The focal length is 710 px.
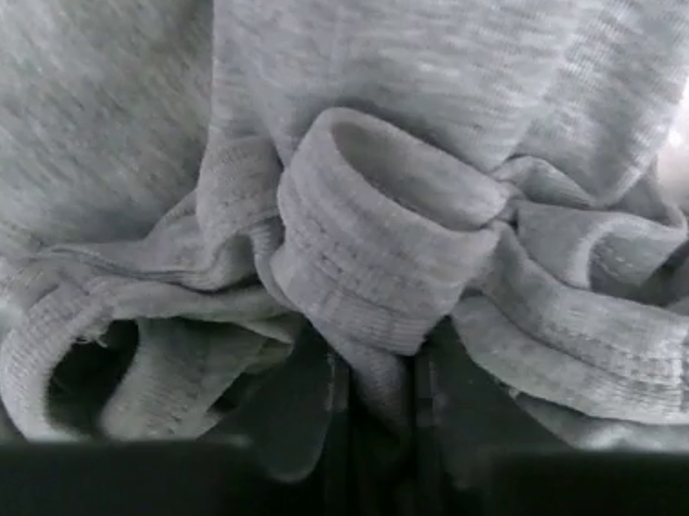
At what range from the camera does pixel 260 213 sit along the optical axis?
125mm

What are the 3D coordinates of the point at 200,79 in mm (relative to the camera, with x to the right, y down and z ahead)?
(-28, -35, 140)

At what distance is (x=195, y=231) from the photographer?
0.137 meters

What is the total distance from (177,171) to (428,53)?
58 mm

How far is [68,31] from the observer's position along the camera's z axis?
133 mm

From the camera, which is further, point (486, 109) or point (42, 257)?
point (42, 257)

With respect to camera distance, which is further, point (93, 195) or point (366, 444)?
point (93, 195)

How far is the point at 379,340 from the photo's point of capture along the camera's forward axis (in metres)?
0.112

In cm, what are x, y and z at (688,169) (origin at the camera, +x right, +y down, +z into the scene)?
(7.7, -2.0, 15.3)

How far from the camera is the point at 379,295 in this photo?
0.112 m

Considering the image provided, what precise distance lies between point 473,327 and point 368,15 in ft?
0.185

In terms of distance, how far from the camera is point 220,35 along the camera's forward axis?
0.127 meters

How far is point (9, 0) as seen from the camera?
13.0cm

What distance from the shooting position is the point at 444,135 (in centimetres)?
12.3

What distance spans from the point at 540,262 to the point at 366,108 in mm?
42

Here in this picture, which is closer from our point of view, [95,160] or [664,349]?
[664,349]

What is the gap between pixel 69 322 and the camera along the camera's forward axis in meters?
0.131

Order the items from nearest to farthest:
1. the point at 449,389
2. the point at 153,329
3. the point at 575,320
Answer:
the point at 449,389 < the point at 575,320 < the point at 153,329

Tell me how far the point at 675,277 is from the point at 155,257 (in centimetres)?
10.7

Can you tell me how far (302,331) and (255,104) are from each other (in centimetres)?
4.2

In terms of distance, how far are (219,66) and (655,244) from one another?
8.8cm

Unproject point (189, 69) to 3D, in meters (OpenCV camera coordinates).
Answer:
(-0.030, -0.037, 0.139)

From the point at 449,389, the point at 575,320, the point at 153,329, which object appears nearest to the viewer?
the point at 449,389
